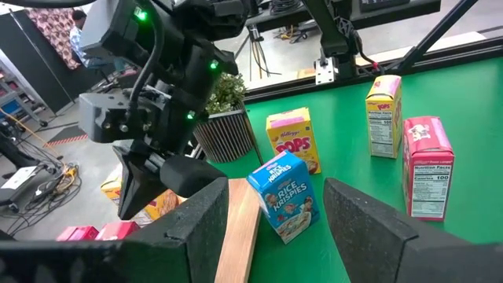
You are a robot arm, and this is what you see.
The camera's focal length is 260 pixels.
Which side of the image would the potted plant move toward on its way to the pink-red box at x=75, y=233, the left or the right? Answer: left
Answer with one object name: which is farther from the gripper's fingertips, the blue cereal box at x=280, y=181 or the yellow box at x=288, y=126? Answer: the yellow box
On the screen, to get to the potted plant, which vertical direction does the blue cereal box at x=280, y=181 need to take? Answer: up
What is the depth of the blue cereal box at x=280, y=181 relative to the potted plant, as seen from the camera: closer or farther? Answer: closer
in the photo, does the pink-red box at x=75, y=233 have to go down or up to get to the blue cereal box at x=280, y=181? Answer: up
Is the yellow box at x=288, y=126 a place that the pink-red box at x=75, y=233 reaches by moving closer to the camera or farther from the camera? Answer: farther
